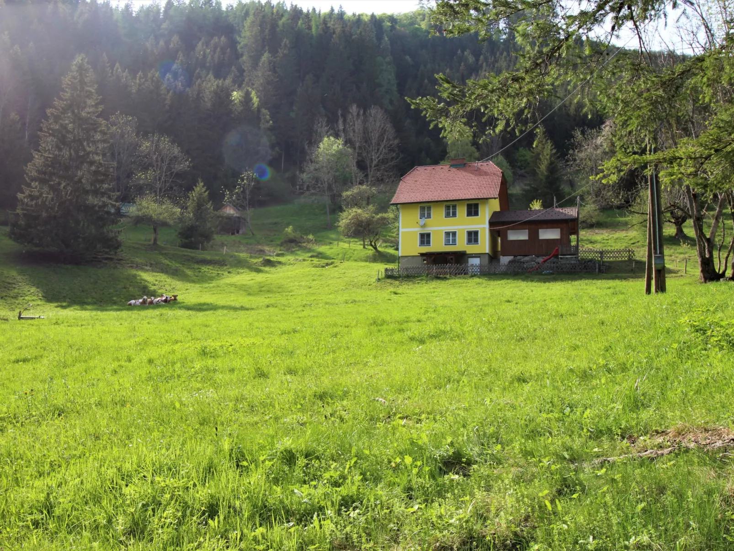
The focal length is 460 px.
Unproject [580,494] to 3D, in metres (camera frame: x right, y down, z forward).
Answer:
(1.59, 1.63, 3.41)

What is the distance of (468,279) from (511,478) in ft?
103

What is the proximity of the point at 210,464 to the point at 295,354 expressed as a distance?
5.55 metres

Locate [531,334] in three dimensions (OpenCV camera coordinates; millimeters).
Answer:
(3547, 1279, 9875)

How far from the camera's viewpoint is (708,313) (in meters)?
9.16

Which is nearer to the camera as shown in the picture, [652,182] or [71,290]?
[652,182]

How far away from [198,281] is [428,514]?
124ft

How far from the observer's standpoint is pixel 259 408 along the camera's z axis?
20.1 feet

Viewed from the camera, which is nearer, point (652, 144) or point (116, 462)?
point (116, 462)

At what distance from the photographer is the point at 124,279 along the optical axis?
116ft

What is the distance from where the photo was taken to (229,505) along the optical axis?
360 cm

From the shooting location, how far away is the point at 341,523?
10.6 feet

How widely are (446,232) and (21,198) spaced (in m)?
35.3

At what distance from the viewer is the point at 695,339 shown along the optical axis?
7410 millimetres

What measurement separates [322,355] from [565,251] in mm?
32606

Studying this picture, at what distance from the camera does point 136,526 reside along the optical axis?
3424 millimetres

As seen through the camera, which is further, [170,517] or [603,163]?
[603,163]

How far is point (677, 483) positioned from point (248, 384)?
19.4 ft

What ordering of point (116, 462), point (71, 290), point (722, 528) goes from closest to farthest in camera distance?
point (722, 528) → point (116, 462) → point (71, 290)

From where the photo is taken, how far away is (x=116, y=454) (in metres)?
4.50

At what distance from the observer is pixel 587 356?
24.3 ft

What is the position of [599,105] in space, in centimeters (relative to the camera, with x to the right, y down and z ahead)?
(362, -264, 712)

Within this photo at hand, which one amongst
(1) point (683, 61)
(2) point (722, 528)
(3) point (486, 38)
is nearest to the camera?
(2) point (722, 528)
